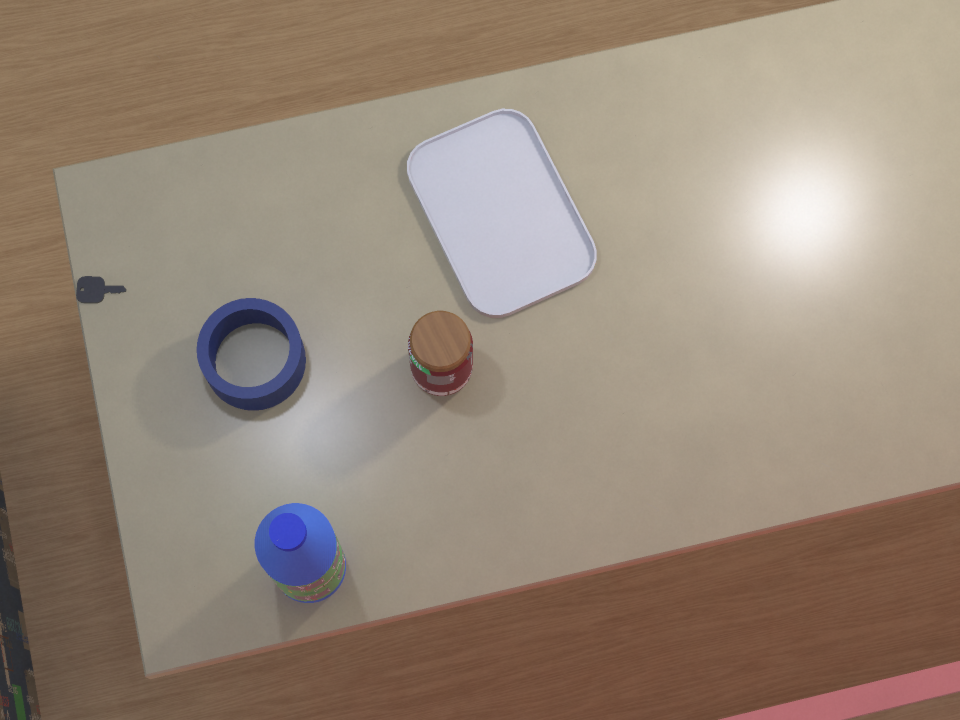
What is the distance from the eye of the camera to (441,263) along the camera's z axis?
1.647 metres

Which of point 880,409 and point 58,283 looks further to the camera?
point 58,283

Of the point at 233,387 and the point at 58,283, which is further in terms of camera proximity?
the point at 58,283

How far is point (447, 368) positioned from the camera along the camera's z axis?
1.519 m

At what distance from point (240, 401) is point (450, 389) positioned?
197 mm

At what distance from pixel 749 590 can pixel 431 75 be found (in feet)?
2.821

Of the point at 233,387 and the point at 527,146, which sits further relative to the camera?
the point at 527,146

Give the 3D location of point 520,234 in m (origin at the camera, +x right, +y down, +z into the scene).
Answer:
(0.040, -0.123, 1.652)

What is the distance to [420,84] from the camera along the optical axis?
95.64 inches

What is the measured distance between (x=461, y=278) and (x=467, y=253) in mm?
26

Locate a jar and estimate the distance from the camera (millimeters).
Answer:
[440, 353], 1519 millimeters

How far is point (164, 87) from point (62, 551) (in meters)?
0.681

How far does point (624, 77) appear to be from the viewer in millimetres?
1700

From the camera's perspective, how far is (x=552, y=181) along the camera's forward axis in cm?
166.7

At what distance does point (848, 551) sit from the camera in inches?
88.86

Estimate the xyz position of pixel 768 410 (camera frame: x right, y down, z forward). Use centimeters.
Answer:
(27.7, 4.8, 161.1)

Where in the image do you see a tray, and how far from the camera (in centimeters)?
(501, 213), 165.8 centimeters

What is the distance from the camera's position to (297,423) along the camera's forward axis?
5.261ft

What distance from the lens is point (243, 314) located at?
1.597 m
